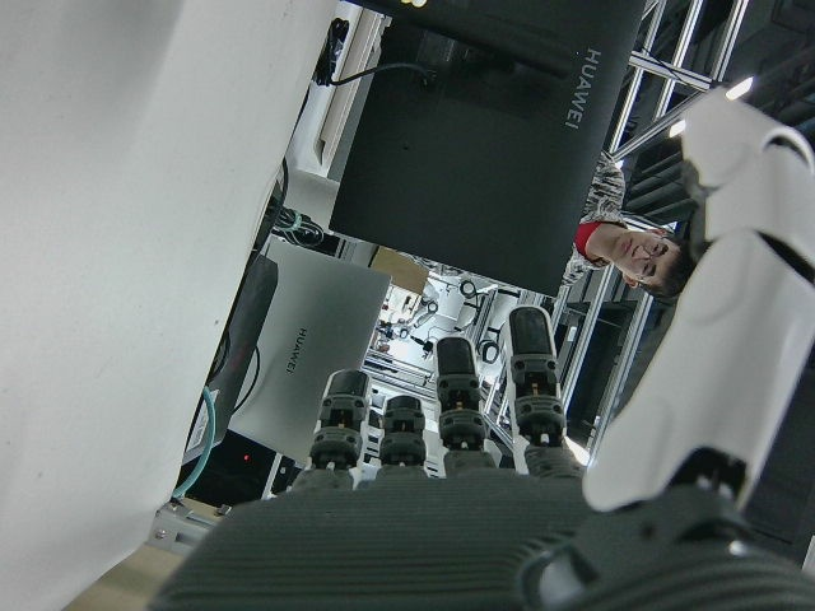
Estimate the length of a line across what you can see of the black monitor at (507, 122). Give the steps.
Physical span ≈ 30.9 cm
Opposite edges: (371, 84), (600, 149)
Apparent span = sqrt((600 - 371)^2 + (149 - 84)^2) = 238 px
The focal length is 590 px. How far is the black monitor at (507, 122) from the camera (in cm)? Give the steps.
Distance = focal length * physical span / apparent span = 590 * 30.9 / 238 = 76.6 cm
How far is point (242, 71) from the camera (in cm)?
39.9
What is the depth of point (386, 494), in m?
0.089
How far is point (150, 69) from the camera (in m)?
0.287
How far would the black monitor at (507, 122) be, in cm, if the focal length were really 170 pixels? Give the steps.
Distance = focal length * physical span / apparent span = 170 * 30.9 / 238 = 22.1 cm
